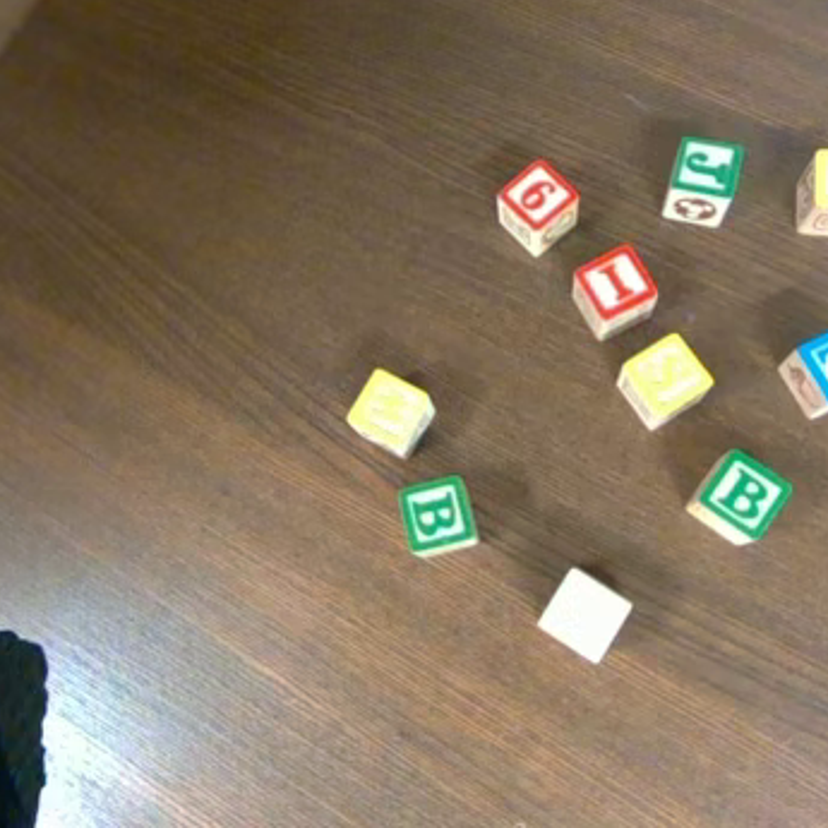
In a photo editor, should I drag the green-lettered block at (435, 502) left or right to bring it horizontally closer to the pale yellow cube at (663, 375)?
right
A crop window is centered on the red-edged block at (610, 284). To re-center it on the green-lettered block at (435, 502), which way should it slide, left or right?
left
